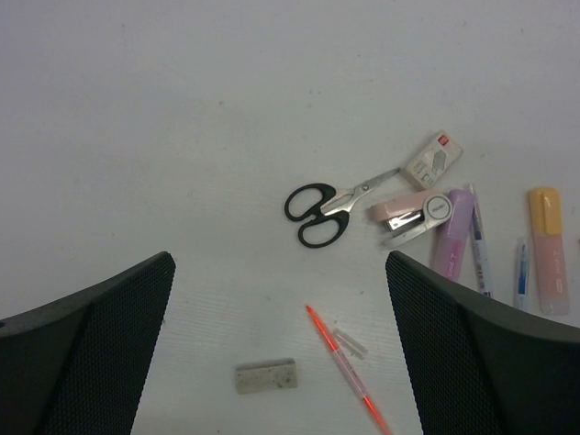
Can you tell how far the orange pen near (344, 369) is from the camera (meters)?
~0.316 m
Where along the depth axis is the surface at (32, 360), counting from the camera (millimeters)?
~70 mm
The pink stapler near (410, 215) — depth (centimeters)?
~31.4 cm
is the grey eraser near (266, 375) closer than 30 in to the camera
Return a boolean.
true
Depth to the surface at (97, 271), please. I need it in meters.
~0.326 m
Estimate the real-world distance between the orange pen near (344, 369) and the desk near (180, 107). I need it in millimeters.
~286 mm
